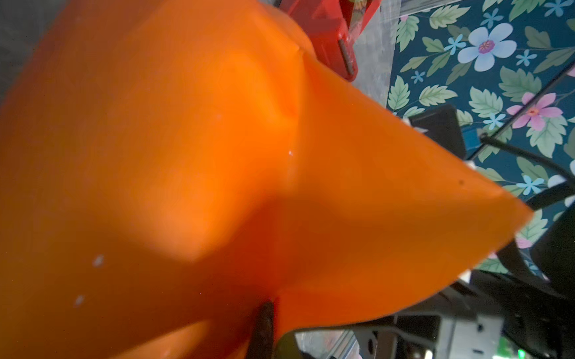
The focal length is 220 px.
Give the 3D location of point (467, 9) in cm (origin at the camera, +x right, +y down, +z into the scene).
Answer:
(39.9, -35.2, 53.3)

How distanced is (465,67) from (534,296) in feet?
1.846

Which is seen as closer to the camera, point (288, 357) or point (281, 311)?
point (288, 357)

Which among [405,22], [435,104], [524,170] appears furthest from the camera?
[405,22]

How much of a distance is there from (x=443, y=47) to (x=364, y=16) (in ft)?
1.594

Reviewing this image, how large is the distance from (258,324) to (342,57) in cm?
17.0

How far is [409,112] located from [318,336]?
530 mm

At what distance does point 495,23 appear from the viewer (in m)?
0.507

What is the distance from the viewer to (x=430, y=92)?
1.861ft

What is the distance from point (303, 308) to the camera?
0.086 metres

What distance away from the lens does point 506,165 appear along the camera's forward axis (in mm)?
488

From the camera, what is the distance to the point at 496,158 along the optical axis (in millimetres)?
497

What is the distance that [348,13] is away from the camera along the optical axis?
0.190m

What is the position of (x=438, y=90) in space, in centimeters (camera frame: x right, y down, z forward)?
(35.7, -19.7, 55.8)

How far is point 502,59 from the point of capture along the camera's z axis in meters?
0.498

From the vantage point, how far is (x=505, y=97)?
0.493m

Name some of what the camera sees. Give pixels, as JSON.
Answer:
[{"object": "paper", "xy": [175, 160]}]

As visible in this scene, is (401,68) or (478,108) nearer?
(478,108)
